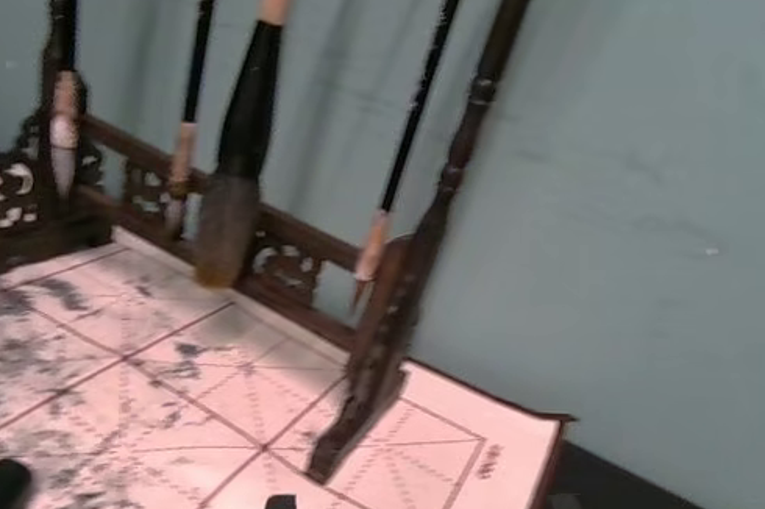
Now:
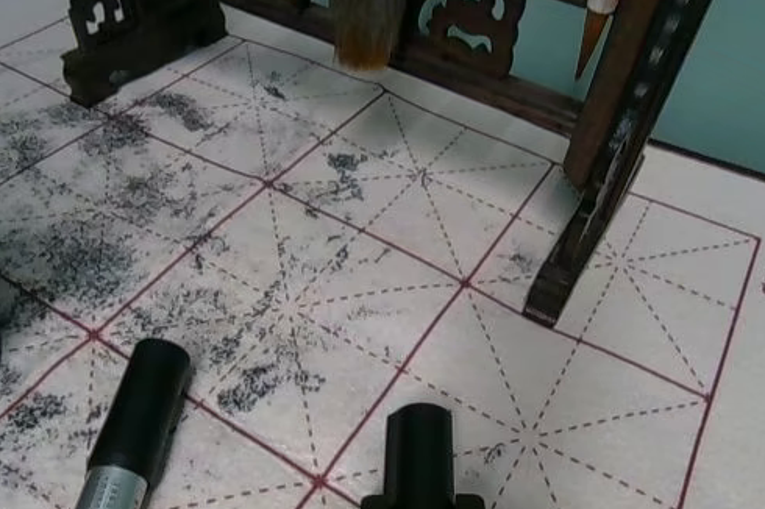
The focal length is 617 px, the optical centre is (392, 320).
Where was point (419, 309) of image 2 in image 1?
[226, 463]
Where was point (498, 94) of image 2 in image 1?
[303, 318]
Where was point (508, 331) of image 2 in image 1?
[290, 485]
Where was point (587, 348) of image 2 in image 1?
[347, 502]
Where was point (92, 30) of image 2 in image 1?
[4, 225]
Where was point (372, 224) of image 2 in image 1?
[201, 397]
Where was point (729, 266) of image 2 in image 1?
[459, 455]
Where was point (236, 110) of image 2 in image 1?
[110, 299]
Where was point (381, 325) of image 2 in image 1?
[194, 471]
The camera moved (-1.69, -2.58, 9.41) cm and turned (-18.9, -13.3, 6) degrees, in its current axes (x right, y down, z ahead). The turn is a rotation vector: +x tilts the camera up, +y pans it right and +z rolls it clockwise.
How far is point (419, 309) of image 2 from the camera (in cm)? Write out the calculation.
In image 1: (226, 463)
Lens distortion: small
Corrected for the turn = (226, 463) rotated by (18.9, 13.3, -6) degrees = (381, 263)
Shift in y = 263 - 309 = -46 px
Pixels from centre = 263 - 320 = -57 px
Depth = (focal length * move down - pixels from centre * move ahead) / shift = (617 * (-2.58) - (-57) * 9.41) / (-46) = (-1591.86 - (-536.37)) / (-46) = -1055.49 / (-46) = 22.9 cm
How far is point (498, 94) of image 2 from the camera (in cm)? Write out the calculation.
In image 1: (303, 318)
Lens distortion: small
Corrected for the turn = (303, 318) rotated by (18.9, 13.3, -6) degrees = (436, 109)
Shift in x = 436 - 498 = -62 px
Pixels from centre = 436 - 392 = 44 px
Depth = (focal length * move right - pixels from centre * move ahead) / shift = (617 * (-1.69) - 44 * 9.41) / (-62) = (-1042.73 - 414.04) / (-62) = -1456.77 / (-62) = 23.5 cm
